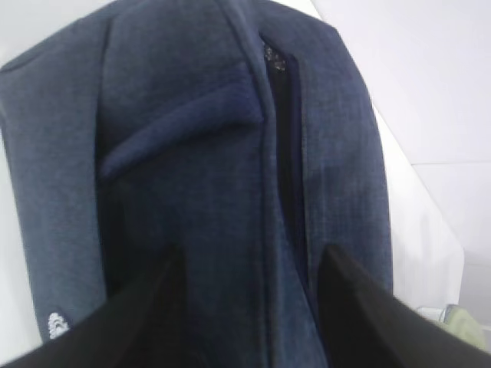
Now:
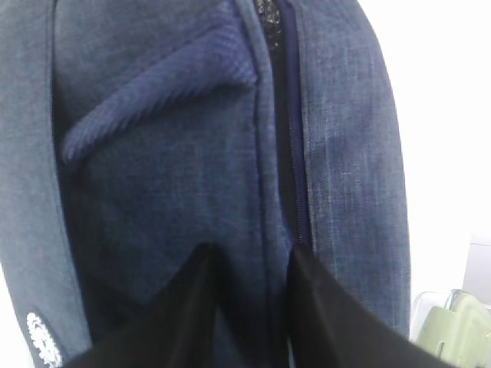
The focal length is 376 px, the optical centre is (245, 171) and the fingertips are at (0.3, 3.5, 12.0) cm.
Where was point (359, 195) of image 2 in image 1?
[349, 217]
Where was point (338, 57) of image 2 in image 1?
[333, 101]
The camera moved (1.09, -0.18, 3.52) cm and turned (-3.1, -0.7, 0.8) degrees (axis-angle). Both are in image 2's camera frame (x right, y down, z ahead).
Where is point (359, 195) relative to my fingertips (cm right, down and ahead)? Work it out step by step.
Match in image 1: (349, 217)
Lens distortion: small
Without the rotation = (349, 217) rotated by (3.1, 0.7, -0.8) degrees = (354, 195)
Disparity in x = 354 - 359 = -5 px, too small to triangulate
Depth by eye ≈ 11.6 cm
Right of the camera = (x - centre x) × depth / focal length = (359 - 245) × 11.6 / 376 = 3.5 cm
Down from the camera = (y - centre y) × depth / focal length = (195 - 171) × 11.6 / 376 = 0.7 cm
From the fingertips = (right, down, depth) - fingertips = (3.5, 0.7, 11.6) - (0.3, 3.5, 12.0) = (3.2, -2.8, -0.4) cm
Is that point where the fingertips would close? no
